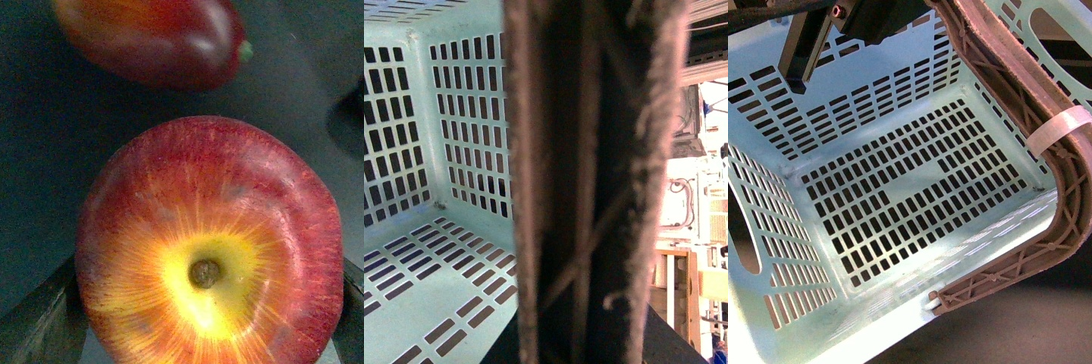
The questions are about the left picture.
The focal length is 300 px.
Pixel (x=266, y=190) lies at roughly 6.6 cm from the camera.
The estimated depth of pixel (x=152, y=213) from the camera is 6.6 cm.
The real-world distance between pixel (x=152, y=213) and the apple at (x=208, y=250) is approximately 1.5 cm.
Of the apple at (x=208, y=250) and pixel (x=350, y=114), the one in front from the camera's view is the apple at (x=208, y=250).
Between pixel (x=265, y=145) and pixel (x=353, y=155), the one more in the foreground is pixel (x=265, y=145).
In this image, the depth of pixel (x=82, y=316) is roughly 8.1 cm.
